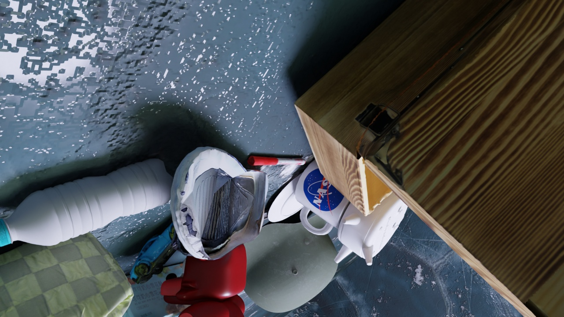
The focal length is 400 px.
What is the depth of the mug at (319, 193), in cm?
67.1
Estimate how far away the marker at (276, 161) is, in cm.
56.4
